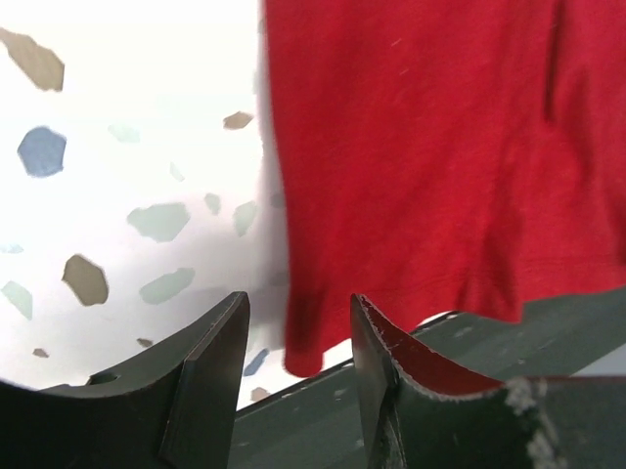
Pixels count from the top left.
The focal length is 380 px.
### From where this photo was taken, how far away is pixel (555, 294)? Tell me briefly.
About 23.6cm.

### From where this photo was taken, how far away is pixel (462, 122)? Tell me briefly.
About 16.4cm.

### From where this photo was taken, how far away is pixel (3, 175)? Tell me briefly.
About 11.3cm.

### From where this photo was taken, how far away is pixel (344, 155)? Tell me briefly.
About 14.8cm.

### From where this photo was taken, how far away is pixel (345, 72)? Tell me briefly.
About 13.8cm.

